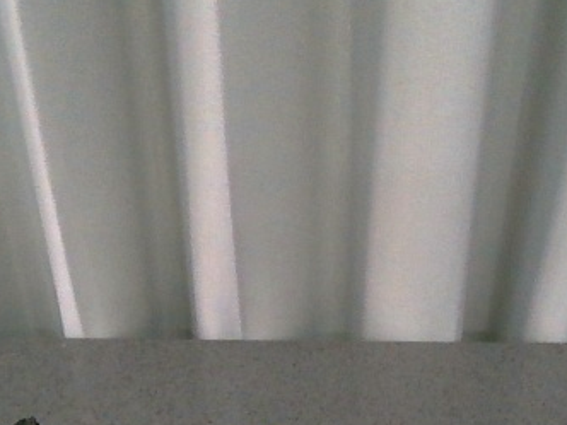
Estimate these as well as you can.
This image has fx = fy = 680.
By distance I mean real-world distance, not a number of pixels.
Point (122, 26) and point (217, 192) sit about 0.153 meters from each other.
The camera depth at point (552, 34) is 0.566 meters.
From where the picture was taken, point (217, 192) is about 0.571 meters away.
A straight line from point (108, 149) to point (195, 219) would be 0.095 meters long.
